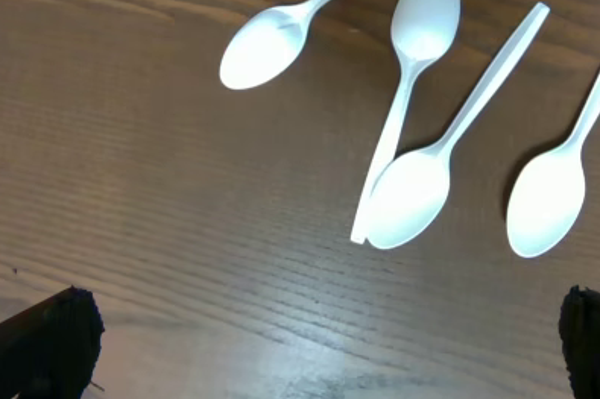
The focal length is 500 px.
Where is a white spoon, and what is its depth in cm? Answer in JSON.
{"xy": [409, 194], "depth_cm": 27.8}
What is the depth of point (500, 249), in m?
0.282
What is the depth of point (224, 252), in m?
0.297
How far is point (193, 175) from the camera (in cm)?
30.1
